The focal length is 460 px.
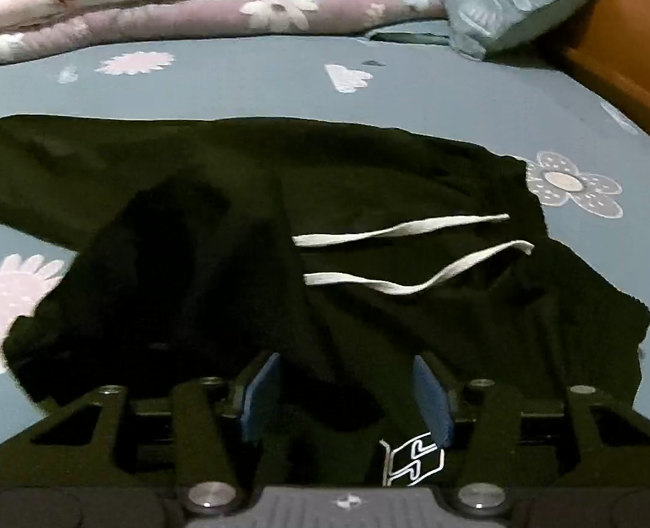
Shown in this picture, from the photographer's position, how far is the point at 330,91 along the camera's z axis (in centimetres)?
62.8

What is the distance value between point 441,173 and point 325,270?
0.592 feet

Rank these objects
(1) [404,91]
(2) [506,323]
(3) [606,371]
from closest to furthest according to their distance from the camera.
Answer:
1. (3) [606,371]
2. (2) [506,323]
3. (1) [404,91]

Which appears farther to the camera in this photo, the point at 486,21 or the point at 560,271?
the point at 486,21

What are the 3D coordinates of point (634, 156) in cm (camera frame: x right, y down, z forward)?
(45.6, -15.9, 54.9)

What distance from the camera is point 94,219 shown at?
1.210 feet

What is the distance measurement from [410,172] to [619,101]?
58.3 cm

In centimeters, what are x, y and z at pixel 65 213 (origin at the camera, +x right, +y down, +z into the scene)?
(-24.1, -4.5, 37.3)

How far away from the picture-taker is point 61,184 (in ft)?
1.348

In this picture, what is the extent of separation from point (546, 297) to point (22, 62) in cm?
112.5

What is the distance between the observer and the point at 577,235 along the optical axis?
1.290 ft

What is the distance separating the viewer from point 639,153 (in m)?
0.558

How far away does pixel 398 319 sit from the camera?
281mm

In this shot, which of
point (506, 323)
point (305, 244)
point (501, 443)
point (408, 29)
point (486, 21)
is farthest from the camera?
point (408, 29)

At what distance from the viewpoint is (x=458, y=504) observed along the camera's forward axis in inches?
2.10

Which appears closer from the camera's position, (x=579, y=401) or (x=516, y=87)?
(x=579, y=401)

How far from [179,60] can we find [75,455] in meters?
0.819

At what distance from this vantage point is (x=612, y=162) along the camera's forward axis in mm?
526

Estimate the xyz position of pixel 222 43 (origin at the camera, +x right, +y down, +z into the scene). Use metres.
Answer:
(-0.213, -0.447, 0.840)

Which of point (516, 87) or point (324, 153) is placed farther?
point (516, 87)

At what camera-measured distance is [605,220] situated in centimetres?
41.6

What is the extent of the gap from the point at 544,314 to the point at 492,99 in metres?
0.497

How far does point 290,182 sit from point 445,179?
144 mm
